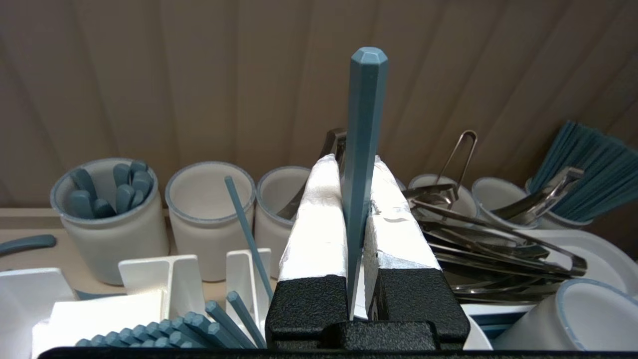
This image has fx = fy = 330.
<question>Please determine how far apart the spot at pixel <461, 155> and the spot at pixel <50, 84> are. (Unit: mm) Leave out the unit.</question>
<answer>542</answer>
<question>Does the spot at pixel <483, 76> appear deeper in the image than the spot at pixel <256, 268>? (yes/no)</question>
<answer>yes</answer>
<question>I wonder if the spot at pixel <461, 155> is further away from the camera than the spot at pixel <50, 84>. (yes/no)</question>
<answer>yes</answer>
